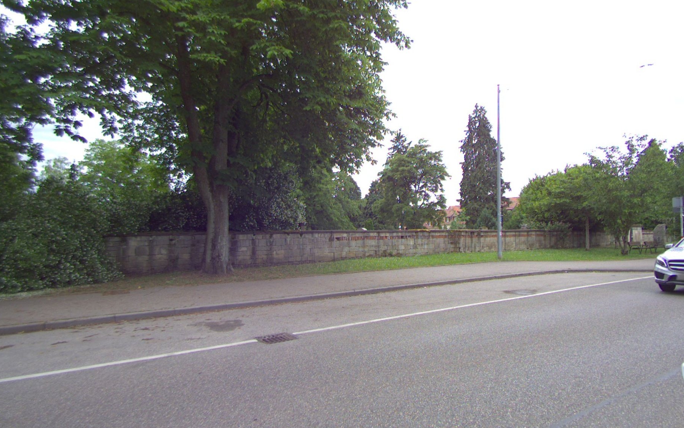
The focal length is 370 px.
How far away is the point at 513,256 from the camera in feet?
58.2

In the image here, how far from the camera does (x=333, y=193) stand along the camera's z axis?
42.8 meters

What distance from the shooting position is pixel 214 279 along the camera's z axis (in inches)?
415

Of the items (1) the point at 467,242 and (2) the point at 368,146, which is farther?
(1) the point at 467,242

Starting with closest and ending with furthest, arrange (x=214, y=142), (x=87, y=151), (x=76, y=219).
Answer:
1. (x=76, y=219)
2. (x=214, y=142)
3. (x=87, y=151)

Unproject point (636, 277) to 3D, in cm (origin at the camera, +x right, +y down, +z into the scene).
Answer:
(921, 191, 1171)

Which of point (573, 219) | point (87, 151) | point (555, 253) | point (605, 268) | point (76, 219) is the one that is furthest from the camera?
point (87, 151)

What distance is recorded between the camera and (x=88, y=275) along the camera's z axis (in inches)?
397

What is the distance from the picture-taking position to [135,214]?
1303 centimetres

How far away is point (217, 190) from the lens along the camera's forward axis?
39.7 ft

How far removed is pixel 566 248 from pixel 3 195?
2701cm

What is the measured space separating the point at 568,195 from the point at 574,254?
25.4ft

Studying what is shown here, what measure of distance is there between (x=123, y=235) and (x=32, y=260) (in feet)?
11.9

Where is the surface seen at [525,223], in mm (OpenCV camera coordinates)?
(14335, 678, 29216)

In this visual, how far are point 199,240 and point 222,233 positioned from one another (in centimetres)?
198

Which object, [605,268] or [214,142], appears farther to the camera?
[605,268]

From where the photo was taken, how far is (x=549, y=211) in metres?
25.9

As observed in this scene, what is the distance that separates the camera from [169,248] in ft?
42.4

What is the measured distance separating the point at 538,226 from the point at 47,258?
99.2ft

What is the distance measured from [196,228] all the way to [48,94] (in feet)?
26.2

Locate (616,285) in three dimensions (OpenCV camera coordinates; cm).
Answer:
(741, 185, 1010)

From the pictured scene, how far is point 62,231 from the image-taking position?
9.69 metres

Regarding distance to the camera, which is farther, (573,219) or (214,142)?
(573,219)
